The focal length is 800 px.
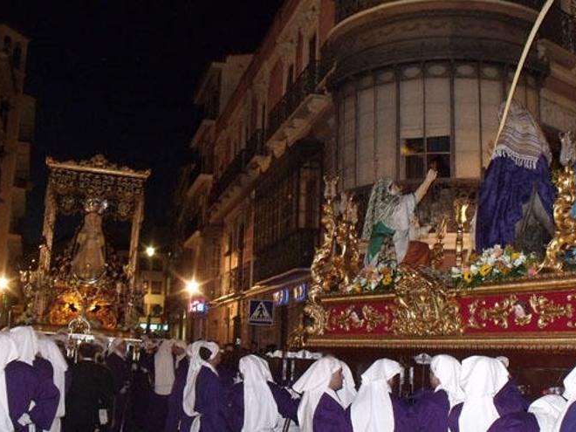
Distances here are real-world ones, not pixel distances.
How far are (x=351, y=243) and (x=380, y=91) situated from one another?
6713 mm

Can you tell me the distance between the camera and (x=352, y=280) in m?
10.5

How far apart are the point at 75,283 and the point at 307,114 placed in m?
7.51

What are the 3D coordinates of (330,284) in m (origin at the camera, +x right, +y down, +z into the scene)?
(0.57, 0.92, 10.74)

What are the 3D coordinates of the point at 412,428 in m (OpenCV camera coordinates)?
(0.97, 1.66, 6.19)

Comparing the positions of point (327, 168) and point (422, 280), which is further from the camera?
point (327, 168)

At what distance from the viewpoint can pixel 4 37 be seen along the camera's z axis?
51.3m

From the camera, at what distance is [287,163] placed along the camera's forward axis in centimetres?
2221

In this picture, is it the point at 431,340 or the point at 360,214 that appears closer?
the point at 431,340

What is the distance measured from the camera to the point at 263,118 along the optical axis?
94.4 ft

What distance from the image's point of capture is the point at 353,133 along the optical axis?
17625mm

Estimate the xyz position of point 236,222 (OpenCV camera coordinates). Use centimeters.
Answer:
(-214, 29, 3307)

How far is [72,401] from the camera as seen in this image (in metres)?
11.0

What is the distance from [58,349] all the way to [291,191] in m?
13.0

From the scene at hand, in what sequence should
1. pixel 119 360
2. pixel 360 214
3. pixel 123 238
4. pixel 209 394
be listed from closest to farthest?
pixel 209 394
pixel 119 360
pixel 360 214
pixel 123 238

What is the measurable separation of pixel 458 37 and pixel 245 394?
10.4m

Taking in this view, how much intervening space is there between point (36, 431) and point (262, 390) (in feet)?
7.93

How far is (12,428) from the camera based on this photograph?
7.65m

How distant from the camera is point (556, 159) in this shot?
16266 millimetres

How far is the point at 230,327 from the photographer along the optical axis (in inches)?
1261

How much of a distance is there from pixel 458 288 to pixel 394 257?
224 centimetres

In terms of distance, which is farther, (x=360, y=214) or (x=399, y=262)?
(x=360, y=214)

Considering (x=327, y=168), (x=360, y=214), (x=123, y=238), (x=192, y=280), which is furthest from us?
(x=123, y=238)
